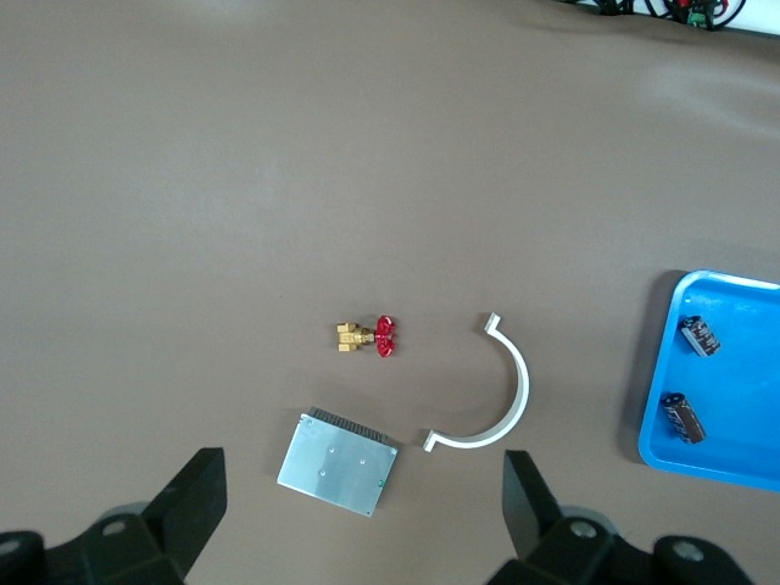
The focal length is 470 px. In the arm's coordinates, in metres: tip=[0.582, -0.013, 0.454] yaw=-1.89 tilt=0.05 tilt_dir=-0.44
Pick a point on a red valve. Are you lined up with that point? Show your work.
Red valve: pixel (385, 328)
Where the gripper would land: (384, 335)
Error right in the picture ≈ 0.002 m
Error up in the picture ≈ 0.009 m
Picture right, in the arm's axes = (cos(yaw), sin(yaw)) = (cos(-1.89), sin(-1.89)) = (-0.314, -0.949)
Picture up, in the arm's axes = (-sin(yaw), cos(yaw)) = (0.949, -0.314)
Move = error right × picture right + error up × picture up = 0.002 × (-0.314, -0.949) + 0.009 × (0.949, -0.314) = (0.008, -0.005) m
Target = tip + move = (0.582, -0.013) + (0.008, -0.005) = (0.590, -0.018) m
Distance to move = √(0.008² + (-0.005)²) = 0.009 m
Lined up (within 0.02 m)? 0.009 < 0.02, so yes
